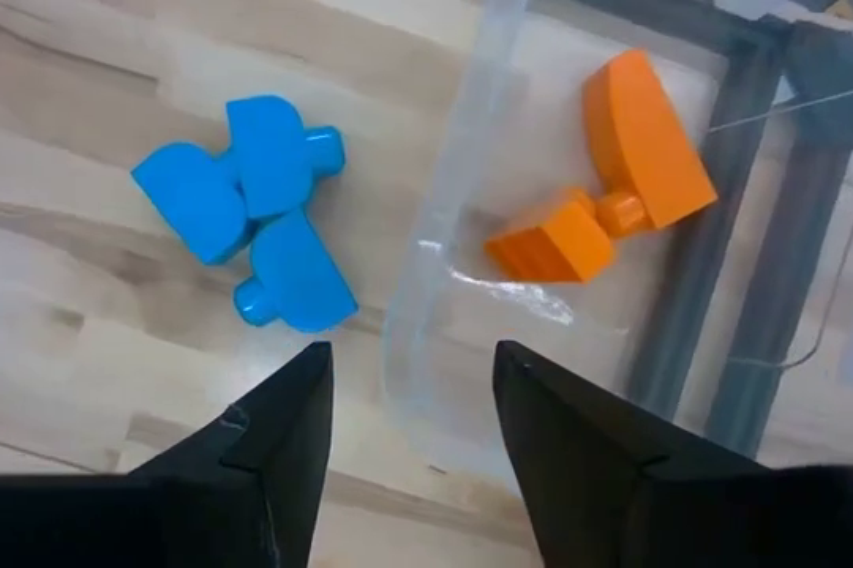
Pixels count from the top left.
- To get the tool pointing straight at the orange block located at <643, 155>, which way do I go and by how much? Give it in centimetres.
- Correction is 13.5cm right and 2.1cm up.
- Measure the sideways offset of the small blue plastic block located at <296, 291> from the jaws. Give it in centimetres.
- Just about 5.4cm left.
- Would the gripper still be short of the small blue plastic block located at <296, 291> after advancing 20cm in the direction it points? (yes/no)
- no
- What is the distance between the camera and the orange block located at <643, 155>? Give it in centimetres.
- Looks like 28.0cm.
